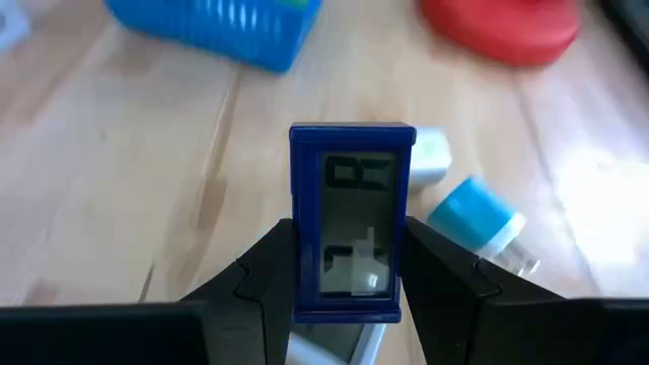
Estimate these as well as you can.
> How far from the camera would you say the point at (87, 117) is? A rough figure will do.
7 inches.
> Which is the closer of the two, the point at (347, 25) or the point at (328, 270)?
The point at (328, 270).
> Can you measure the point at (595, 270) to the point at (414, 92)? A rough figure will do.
6 inches.
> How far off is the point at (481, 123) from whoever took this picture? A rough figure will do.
9 inches.
